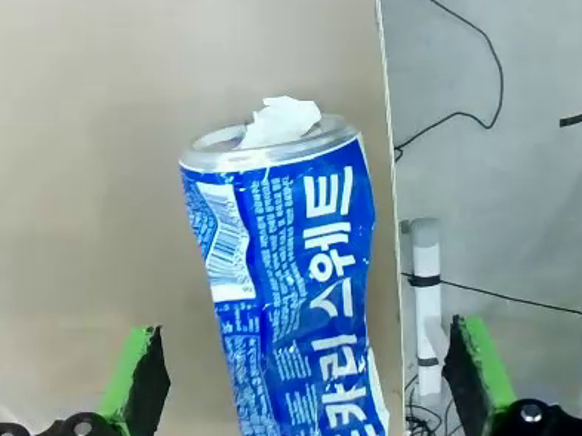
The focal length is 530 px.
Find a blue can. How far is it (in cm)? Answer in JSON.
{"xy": [282, 215], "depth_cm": 13.3}
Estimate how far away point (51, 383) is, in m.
0.197
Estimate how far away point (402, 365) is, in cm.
20.5
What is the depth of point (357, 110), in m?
0.176
